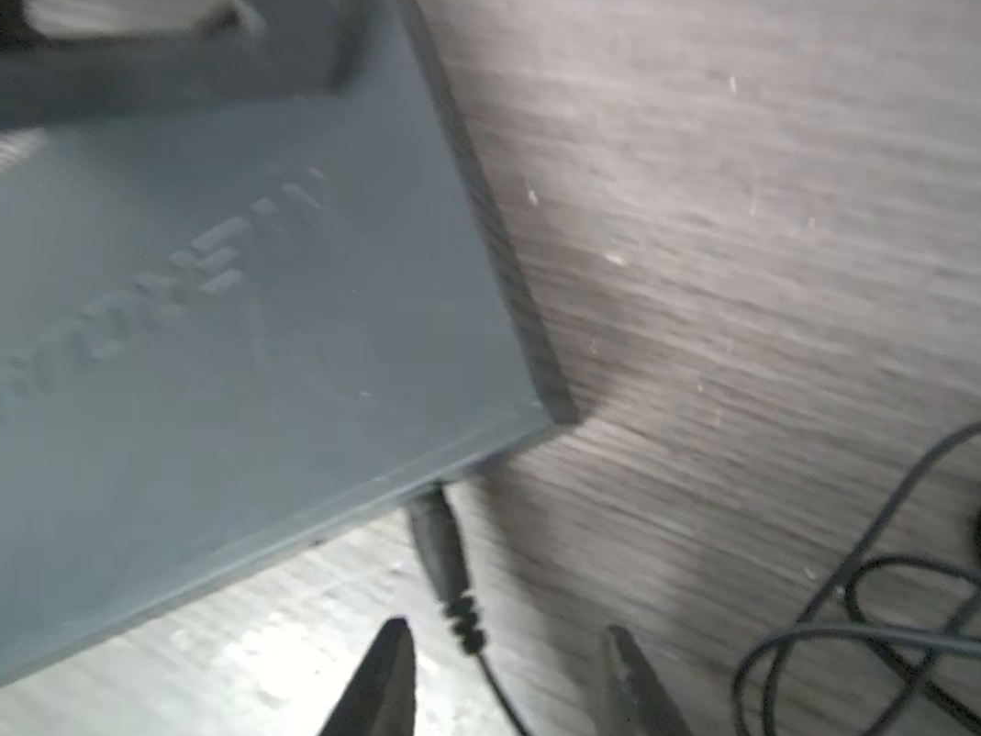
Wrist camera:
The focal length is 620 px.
- If the goal is alignment with the switch at [178, 337], is the correct sideways move for the gripper right or left?
- left
- Moving the black barrel plug at [440, 557] horizontally to reach the switch at [178, 337]: right or left?
- left
- In the image, is the switch at [178, 337] up or down from the black barrel plug at [440, 557]?
- up
